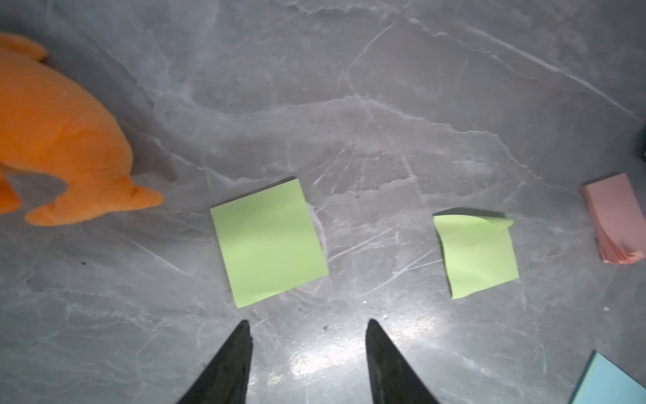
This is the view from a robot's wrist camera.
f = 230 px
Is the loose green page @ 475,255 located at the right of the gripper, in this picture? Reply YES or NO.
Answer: YES
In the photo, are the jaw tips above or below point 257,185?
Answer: below
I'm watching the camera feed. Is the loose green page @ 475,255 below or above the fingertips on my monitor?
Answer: above
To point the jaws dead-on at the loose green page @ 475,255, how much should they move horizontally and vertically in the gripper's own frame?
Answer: 6.0 inches to the right / 1.9 inches down
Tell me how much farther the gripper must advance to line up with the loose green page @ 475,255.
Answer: 4.1 inches
